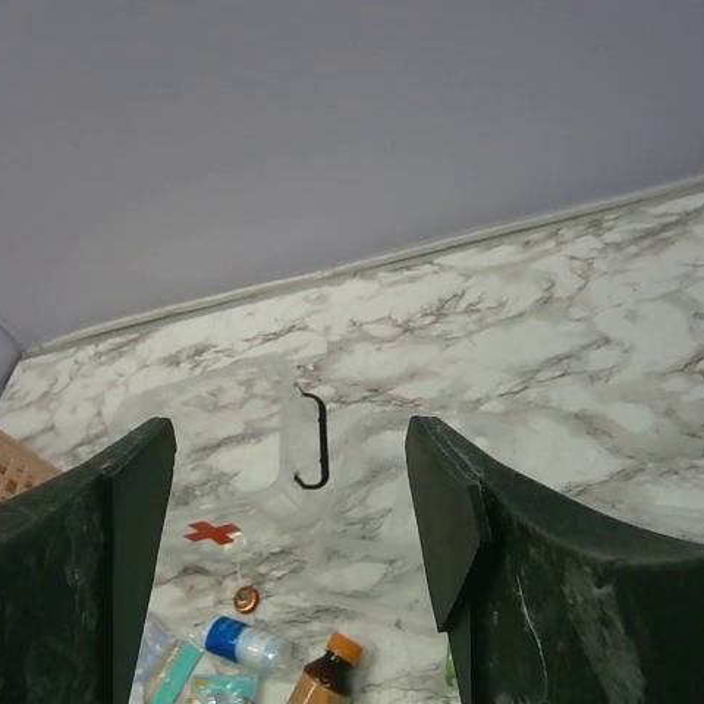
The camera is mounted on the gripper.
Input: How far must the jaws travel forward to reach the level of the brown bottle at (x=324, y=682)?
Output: I'd say 0.8 cm.
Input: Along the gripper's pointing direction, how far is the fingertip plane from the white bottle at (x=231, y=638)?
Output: Something like 5.3 cm.
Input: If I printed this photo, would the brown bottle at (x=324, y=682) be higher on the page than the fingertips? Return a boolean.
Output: False.
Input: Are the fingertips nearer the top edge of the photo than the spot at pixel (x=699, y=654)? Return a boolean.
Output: True.
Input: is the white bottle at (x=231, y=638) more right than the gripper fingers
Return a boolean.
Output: False
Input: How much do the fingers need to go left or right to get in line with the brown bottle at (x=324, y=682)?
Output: Close to 1.3 cm right.
